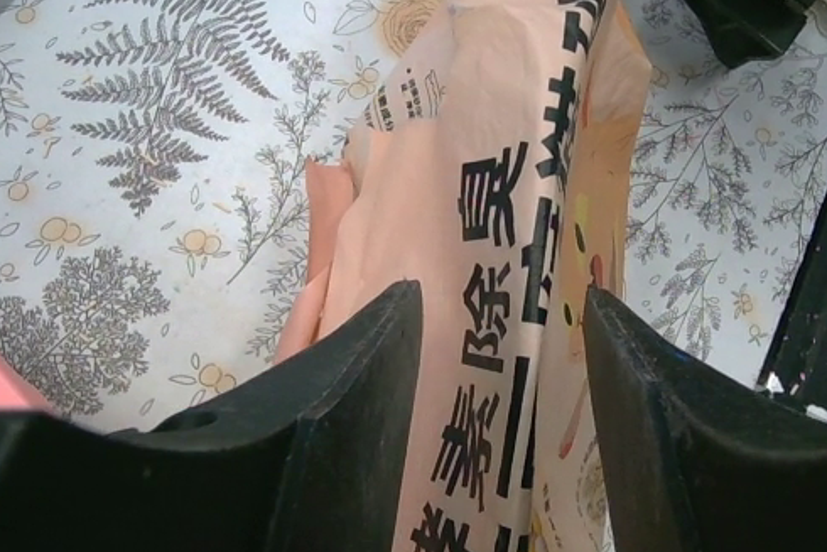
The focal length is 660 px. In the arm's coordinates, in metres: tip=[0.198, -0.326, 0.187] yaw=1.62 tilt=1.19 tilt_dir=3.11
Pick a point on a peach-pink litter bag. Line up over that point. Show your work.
Peach-pink litter bag: pixel (478, 186)
Where the gripper would land: (502, 302)
Error right in the image ≈ -0.007 m
Error up in the image ≈ 0.024 m
Image right, in the arm's axes = (cos(yaw), sin(yaw)) = (cos(1.62), sin(1.62)) = (-0.049, 0.999)
Image up, in the arm's axes = (-sin(yaw), cos(yaw)) = (-0.999, -0.049)
Move = error right × image right + error up × image up = -0.007 × (-0.049, 0.999) + 0.024 × (-0.999, -0.049) = (-0.024, -0.008) m
Target = tip + move = (0.198, -0.326) + (-0.024, -0.008) = (0.174, -0.334) m
Length of the move = √((-0.024)² + (-0.008)²) = 0.025 m
Lined up already (within 0.02 m)? 0.025 ≥ 0.02, so no
